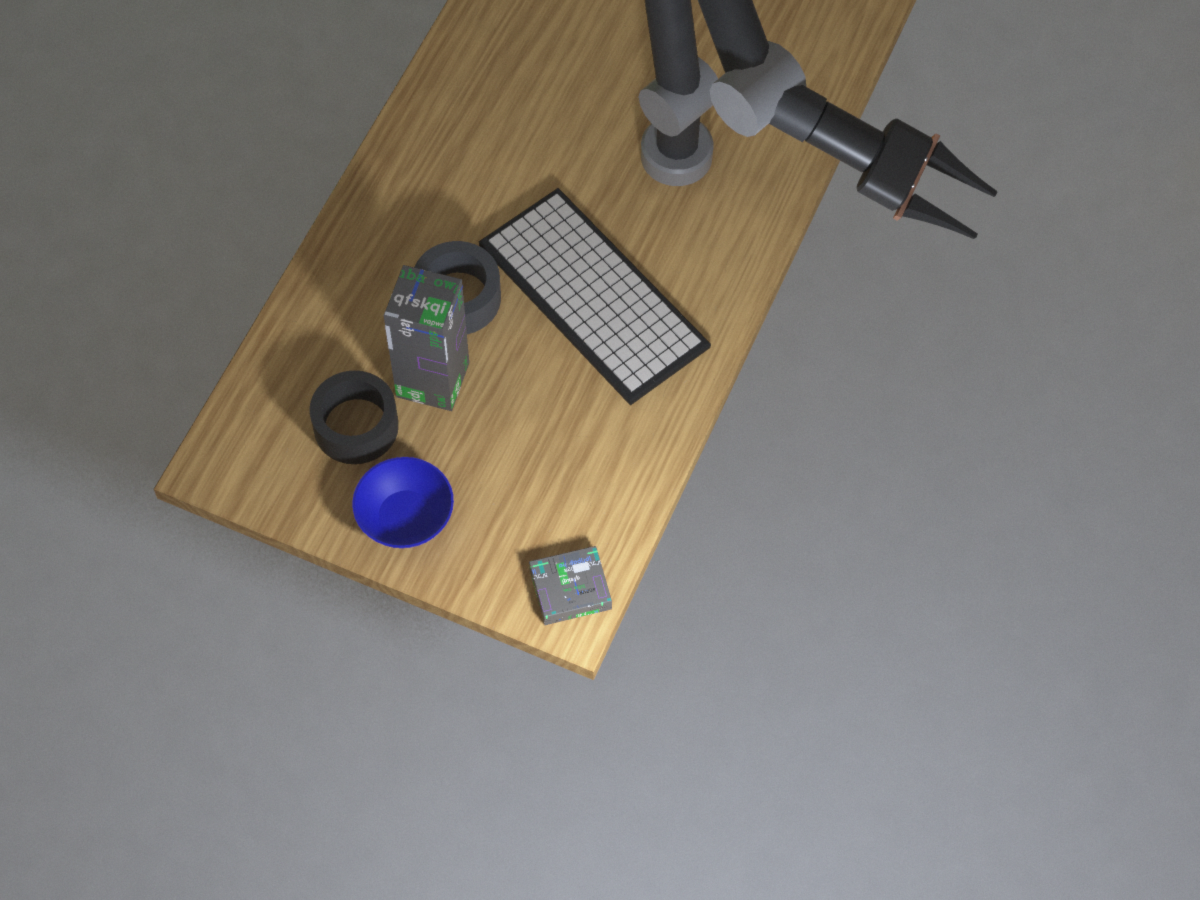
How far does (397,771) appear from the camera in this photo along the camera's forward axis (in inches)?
125.16

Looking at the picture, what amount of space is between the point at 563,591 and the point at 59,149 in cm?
158.5

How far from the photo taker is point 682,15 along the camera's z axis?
2592 millimetres

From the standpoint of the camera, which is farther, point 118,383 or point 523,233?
point 118,383

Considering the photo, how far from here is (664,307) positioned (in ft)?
8.948

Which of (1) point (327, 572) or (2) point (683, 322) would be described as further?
(1) point (327, 572)

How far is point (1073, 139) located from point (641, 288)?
4.152ft

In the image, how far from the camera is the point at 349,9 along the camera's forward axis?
382.4 centimetres

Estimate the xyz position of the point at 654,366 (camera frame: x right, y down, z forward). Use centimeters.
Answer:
(6.7, -10.3, 268.8)

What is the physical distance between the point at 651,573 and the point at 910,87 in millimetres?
1022

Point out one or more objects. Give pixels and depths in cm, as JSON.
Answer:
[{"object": "box", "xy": [570, 585], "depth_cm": 254.1}]

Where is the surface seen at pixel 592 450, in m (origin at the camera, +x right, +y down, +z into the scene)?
(-0.009, 0.001, 2.653)

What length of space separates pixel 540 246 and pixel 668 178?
193 mm

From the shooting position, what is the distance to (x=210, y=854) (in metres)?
3.120

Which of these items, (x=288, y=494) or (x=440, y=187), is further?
(x=440, y=187)

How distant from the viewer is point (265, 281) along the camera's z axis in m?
3.564

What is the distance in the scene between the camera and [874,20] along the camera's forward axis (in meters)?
2.959

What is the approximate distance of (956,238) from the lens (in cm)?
361.2
